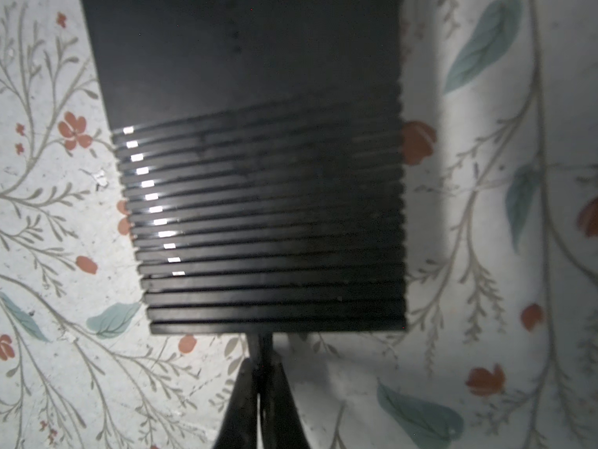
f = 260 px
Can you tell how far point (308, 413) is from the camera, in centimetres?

10.4 centimetres.

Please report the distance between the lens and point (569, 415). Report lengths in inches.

3.9 inches.

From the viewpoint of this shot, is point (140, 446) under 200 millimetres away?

Yes.

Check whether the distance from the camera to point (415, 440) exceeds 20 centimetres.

No.

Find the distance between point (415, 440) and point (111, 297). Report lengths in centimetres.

12.6 centimetres.

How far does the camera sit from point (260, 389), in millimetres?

79 millimetres.

